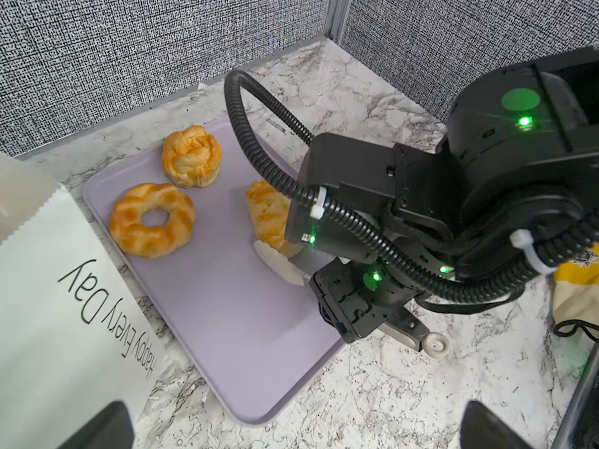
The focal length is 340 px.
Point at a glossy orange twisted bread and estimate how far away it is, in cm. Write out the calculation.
Pixel: (192, 149)
Opposite edges: (192, 126), (192, 186)
Size in the image = 186 - 126 = 60 px
True size ≈ 8.4 cm
Distance from the camera = focal length × true size / size in the image = 340 × 8.4 / 60 = 47.6 cm
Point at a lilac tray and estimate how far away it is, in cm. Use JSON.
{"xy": [249, 327], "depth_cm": 39.5}
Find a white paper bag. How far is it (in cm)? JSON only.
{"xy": [38, 344], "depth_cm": 16.5}
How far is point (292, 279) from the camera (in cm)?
38.4
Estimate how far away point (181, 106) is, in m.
0.584
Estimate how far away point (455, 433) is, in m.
0.371
